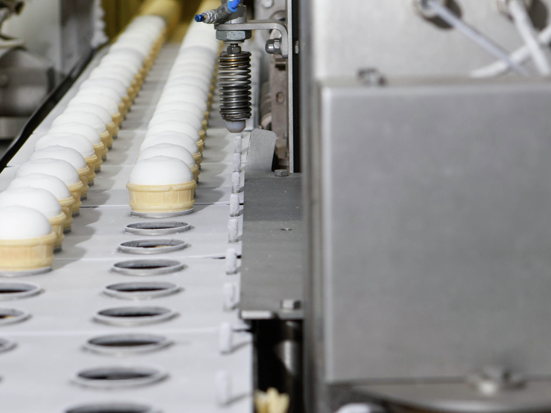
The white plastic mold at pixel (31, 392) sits 125 cm from the camera.
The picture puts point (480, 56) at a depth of 121 cm.
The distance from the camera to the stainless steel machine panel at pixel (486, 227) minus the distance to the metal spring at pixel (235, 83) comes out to -86 cm.
